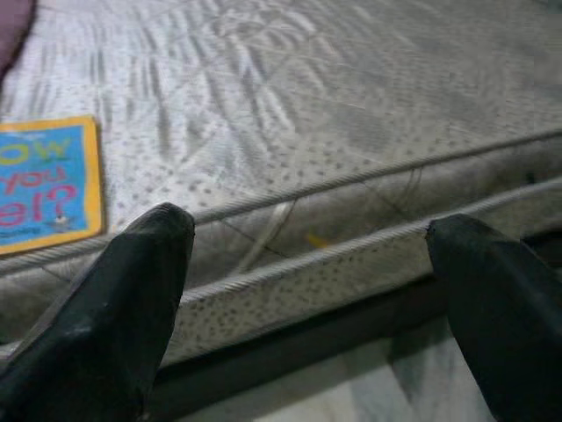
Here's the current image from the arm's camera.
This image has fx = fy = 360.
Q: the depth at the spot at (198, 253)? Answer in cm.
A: Close to 32.2 cm.
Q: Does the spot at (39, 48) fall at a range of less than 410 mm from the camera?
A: no
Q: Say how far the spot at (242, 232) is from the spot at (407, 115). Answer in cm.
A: roughly 26.4 cm
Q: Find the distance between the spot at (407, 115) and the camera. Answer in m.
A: The spot at (407, 115) sits about 0.447 m away.
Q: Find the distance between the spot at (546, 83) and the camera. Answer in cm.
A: It's 51.9 cm away.
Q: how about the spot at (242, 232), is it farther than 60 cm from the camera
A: no
